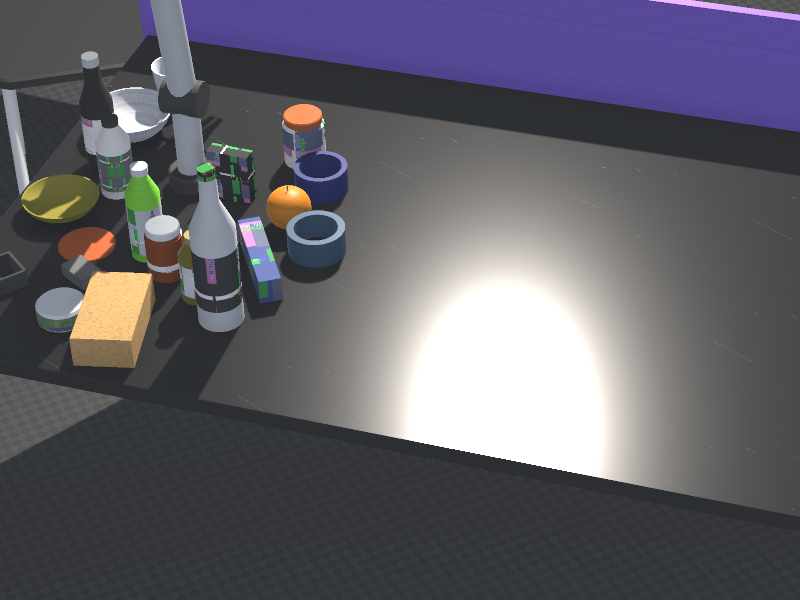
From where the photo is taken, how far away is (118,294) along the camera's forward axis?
11.919ft

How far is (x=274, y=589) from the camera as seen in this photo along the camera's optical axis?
172.51 inches

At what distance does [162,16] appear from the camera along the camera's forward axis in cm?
370.8

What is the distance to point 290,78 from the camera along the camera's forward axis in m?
4.249

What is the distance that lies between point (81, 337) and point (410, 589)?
1.105m

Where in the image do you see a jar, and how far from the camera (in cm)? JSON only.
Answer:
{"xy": [302, 132], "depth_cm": 394.2}

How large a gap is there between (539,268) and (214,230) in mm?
580

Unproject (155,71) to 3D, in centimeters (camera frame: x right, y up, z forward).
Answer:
(-45.9, 42.9, 415.8)

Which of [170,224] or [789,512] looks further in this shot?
[170,224]

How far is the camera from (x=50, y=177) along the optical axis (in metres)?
3.953

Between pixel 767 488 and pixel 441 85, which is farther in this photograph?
pixel 441 85

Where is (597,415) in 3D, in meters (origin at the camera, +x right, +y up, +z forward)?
(0.307, -0.180, 3.441)

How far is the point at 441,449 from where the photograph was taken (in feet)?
11.142

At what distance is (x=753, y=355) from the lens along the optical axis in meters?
3.544

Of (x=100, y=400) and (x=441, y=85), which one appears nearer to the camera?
(x=441, y=85)

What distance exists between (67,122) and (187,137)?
1933 millimetres

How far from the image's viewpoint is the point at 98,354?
140.13 inches

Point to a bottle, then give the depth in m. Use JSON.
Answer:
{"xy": [215, 258], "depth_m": 3.545}

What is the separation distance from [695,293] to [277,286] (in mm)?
695
